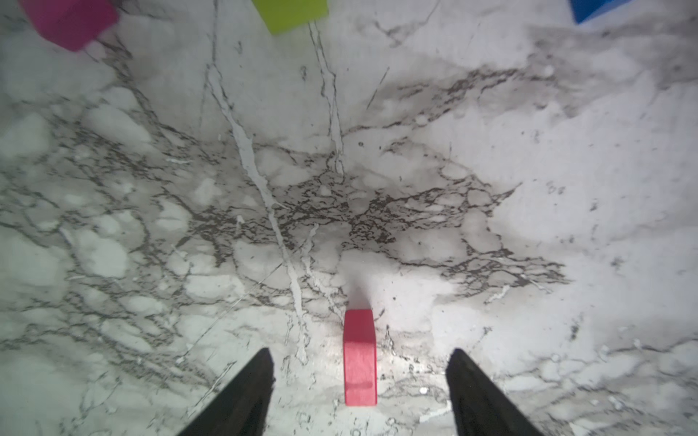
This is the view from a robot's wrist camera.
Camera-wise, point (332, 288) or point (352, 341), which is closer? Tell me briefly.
That would be point (352, 341).
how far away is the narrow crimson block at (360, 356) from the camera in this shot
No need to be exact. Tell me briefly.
It's 4 inches away.
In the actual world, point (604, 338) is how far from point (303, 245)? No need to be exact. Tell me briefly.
7 inches or so.
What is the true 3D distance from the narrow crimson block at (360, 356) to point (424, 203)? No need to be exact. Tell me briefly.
roughly 3 inches
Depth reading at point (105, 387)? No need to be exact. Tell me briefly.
I'd say 6 inches.
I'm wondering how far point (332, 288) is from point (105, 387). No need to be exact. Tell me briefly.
That's roughly 6 inches.
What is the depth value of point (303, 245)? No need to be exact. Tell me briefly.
I'd estimate 5 inches.
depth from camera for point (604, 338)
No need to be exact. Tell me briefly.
About 5 inches.
